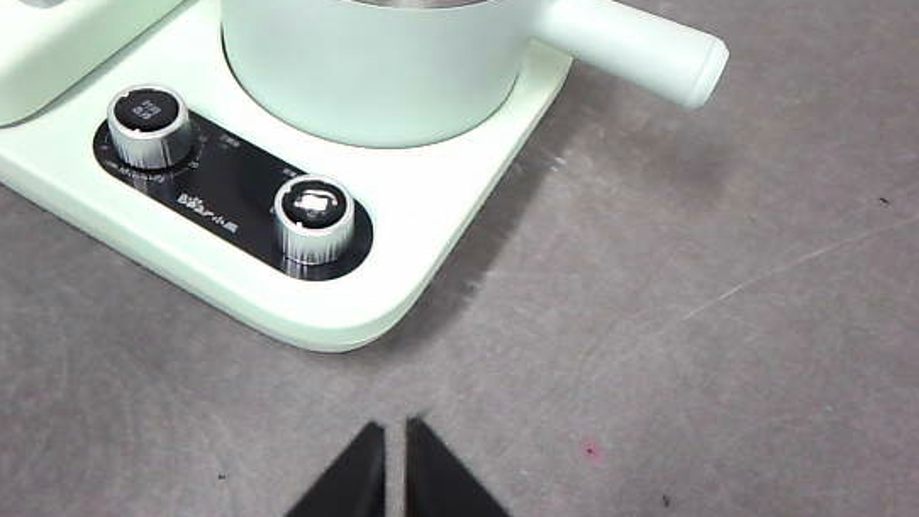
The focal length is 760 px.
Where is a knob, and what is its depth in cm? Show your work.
Pixel: (146, 117)
Endpoints: (142, 87), (158, 169)
Apparent size = sqrt((158 - 142)^2 + (169 - 87)^2) = 84 px
Physical size: about 3.6 cm
Distance = focal length * physical size / apparent size = 760 * 3.6 / 84 = 32.6 cm
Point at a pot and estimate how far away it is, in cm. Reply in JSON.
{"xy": [372, 58], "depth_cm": 31.5}
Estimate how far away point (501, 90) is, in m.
0.370
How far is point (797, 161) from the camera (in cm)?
46.8
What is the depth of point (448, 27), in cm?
30.5
